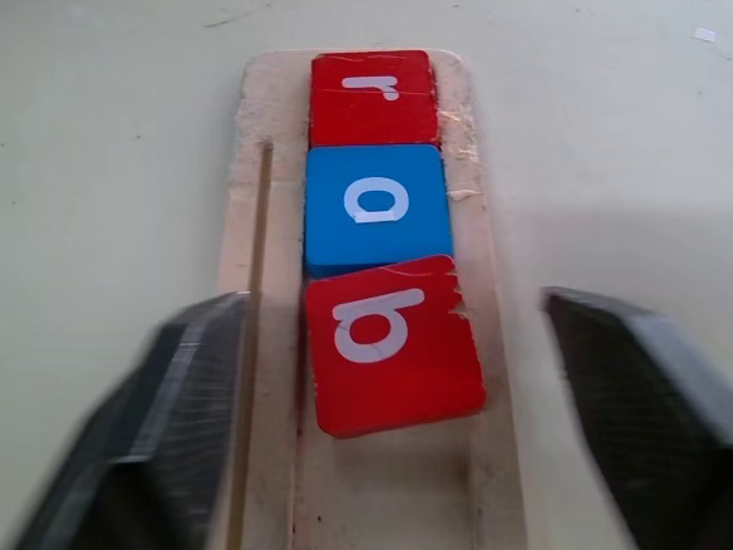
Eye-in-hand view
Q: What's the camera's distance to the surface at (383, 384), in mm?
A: approx. 86mm
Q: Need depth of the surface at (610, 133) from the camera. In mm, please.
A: approx. 128mm
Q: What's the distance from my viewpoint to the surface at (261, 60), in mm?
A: approx. 130mm
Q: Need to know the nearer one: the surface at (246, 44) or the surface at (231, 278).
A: the surface at (231, 278)
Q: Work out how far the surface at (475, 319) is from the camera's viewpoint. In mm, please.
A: approx. 99mm
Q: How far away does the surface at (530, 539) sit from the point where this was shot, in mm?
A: approx. 87mm
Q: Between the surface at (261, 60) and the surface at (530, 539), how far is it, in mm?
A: approx. 125mm
